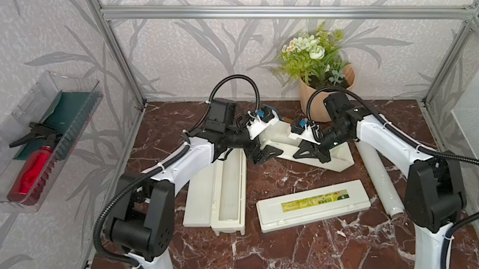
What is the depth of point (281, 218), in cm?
88.7
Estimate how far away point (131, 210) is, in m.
0.520
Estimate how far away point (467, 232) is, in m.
0.888
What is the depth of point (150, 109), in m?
1.204
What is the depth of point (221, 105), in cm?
73.0
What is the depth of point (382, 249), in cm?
85.9
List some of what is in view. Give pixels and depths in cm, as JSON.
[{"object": "right cream dispenser lid", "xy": [326, 202], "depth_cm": 91.5}, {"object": "green artificial plant", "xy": [319, 57], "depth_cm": 93.8}, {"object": "green folded cloth", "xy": [81, 105], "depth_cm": 71.4}]
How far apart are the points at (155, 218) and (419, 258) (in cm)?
53.0
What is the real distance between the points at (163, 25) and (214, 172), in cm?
52.3
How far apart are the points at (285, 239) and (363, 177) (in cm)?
33.8
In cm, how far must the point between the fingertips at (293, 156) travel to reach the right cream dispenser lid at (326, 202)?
17.5
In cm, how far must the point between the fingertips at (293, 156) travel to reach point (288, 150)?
4.3
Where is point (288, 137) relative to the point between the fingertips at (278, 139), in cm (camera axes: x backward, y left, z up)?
7.9, -2.7, 1.0
